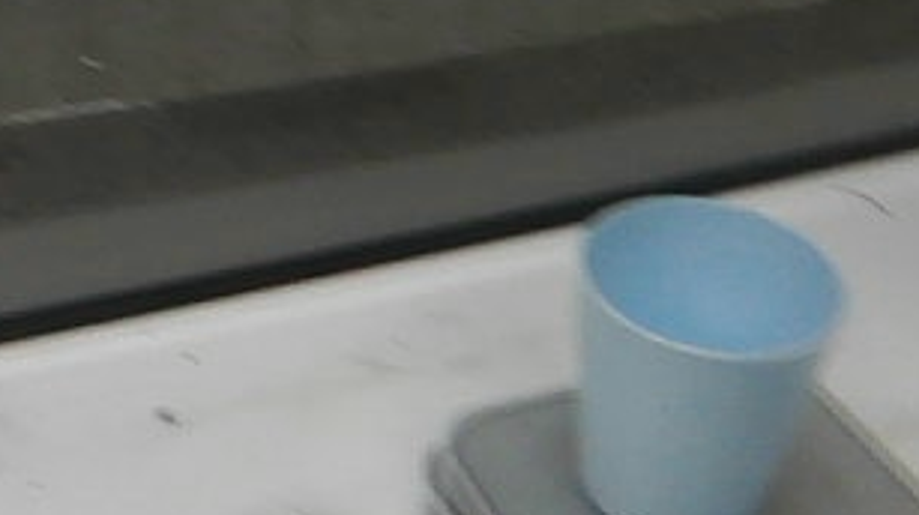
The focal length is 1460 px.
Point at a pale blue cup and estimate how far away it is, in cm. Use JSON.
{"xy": [710, 306], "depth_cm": 45.1}
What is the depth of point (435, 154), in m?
0.60
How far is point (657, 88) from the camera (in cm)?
62.3
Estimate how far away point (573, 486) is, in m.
0.47
